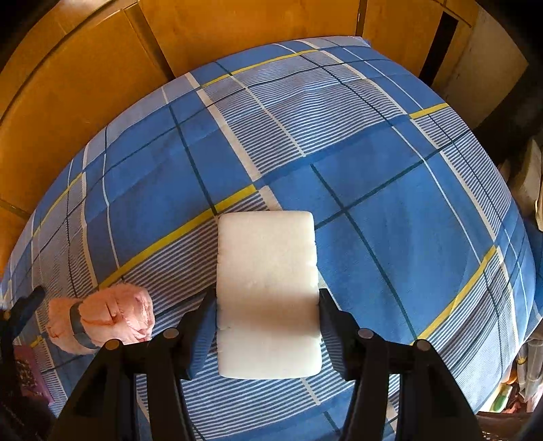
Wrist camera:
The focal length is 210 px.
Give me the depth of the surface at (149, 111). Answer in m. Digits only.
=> 0.193
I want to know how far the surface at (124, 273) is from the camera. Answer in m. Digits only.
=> 0.147
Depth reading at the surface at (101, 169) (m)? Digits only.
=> 0.180
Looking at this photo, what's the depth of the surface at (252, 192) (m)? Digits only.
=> 0.151
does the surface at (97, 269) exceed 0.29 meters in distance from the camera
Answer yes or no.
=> no
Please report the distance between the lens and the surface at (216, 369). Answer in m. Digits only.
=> 0.122
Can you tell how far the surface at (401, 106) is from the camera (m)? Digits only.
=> 0.161
